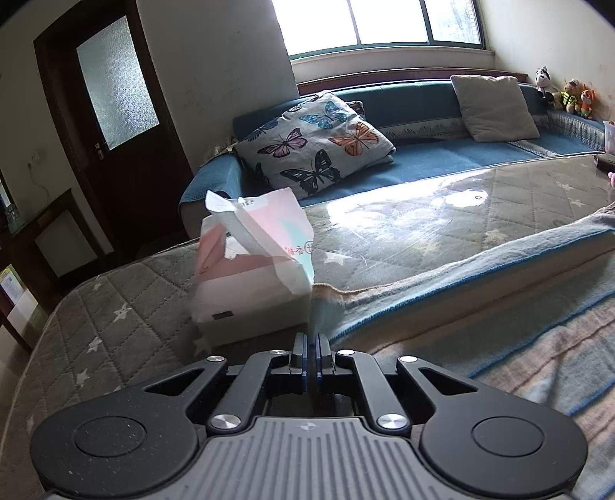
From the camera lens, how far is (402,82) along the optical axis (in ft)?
4.944

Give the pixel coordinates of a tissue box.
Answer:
[250,284]

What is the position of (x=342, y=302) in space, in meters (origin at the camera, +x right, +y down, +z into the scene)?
(0.023, 0.023, 0.198)

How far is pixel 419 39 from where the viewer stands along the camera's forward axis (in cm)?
182.3

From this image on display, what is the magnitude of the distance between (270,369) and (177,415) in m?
0.045

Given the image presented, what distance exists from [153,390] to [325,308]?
5.61 inches

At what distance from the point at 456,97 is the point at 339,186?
1124mm

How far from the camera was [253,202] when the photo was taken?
21.1 cm

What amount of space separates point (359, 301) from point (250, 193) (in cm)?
117.5

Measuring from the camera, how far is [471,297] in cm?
18.0

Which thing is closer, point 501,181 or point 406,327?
point 406,327

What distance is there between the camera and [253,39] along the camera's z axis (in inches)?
48.94

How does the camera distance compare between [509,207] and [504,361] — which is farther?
[509,207]

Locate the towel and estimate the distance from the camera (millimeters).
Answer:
[480,307], 181 millimeters

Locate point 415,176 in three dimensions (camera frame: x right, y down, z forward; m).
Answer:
(0.459, -0.406, 1.142)

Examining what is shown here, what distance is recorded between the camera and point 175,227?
1.976 meters

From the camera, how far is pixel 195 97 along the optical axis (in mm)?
1385

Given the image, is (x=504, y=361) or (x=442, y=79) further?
(x=442, y=79)

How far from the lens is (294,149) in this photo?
3.945 ft
